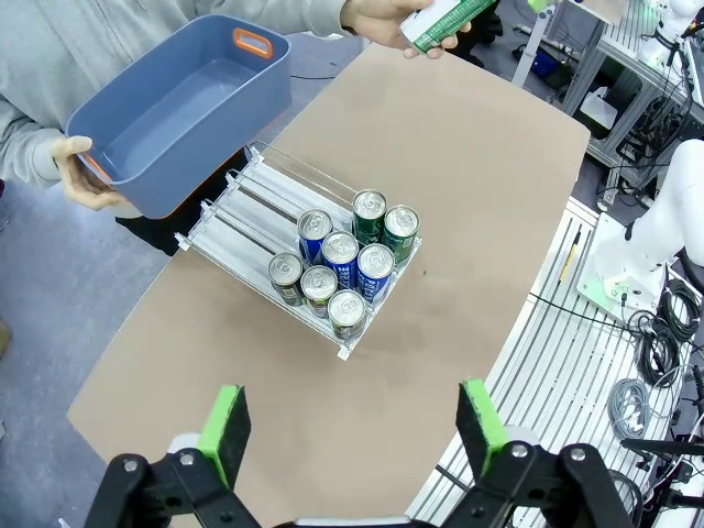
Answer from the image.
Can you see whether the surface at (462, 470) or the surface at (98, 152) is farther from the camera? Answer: surface at (462, 470)
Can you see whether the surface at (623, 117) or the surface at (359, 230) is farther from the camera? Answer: surface at (623, 117)
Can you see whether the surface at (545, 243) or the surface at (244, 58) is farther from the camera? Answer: surface at (545, 243)
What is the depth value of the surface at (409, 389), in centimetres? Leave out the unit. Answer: 62.1
